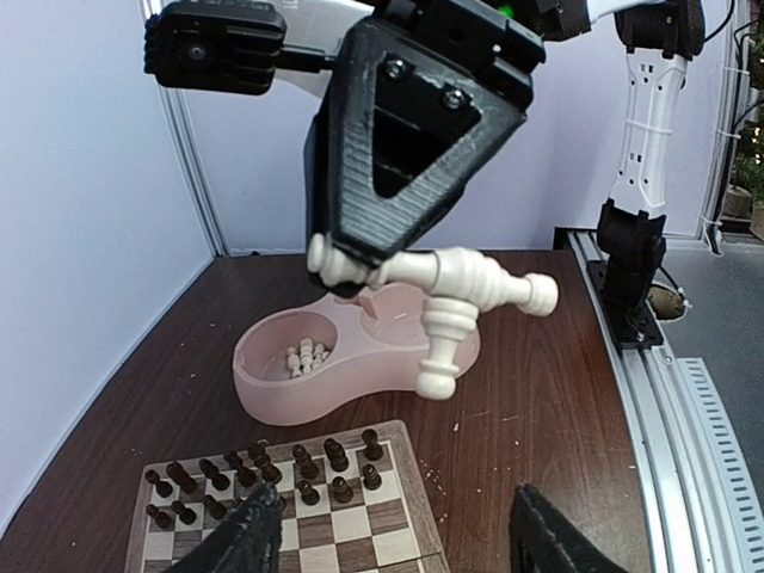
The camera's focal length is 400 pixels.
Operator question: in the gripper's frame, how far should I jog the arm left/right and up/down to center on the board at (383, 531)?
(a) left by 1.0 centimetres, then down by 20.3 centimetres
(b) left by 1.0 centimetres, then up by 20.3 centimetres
(a) left by 1.0 centimetres, then down by 20.3 centimetres
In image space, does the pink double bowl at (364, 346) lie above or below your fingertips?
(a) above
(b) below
(a) above
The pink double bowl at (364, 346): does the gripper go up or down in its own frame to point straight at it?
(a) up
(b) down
(b) down
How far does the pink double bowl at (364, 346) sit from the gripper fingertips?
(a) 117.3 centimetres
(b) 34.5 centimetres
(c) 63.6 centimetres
(b) 34.5 centimetres
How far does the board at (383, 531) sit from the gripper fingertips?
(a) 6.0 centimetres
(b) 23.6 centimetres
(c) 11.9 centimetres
(b) 23.6 centimetres
